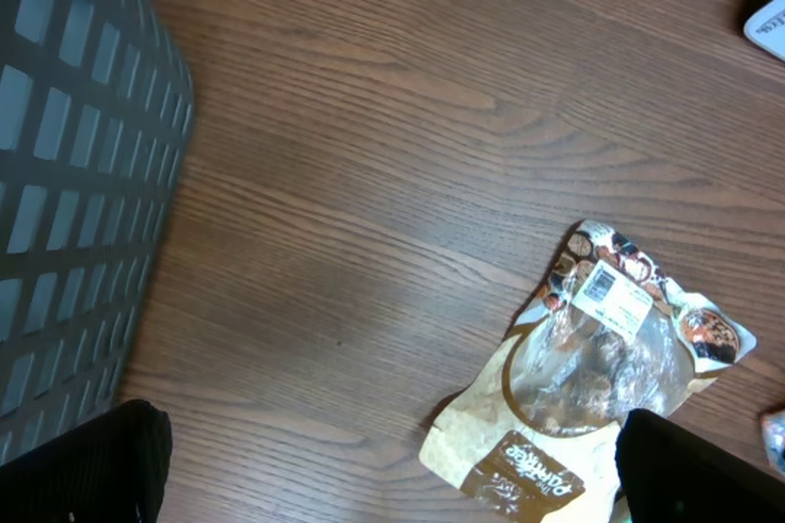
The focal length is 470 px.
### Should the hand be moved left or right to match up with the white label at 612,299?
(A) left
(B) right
B

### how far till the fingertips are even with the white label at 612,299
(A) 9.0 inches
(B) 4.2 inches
A

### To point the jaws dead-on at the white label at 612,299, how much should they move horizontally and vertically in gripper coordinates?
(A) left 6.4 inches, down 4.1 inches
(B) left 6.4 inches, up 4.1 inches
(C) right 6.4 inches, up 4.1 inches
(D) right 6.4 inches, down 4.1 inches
D

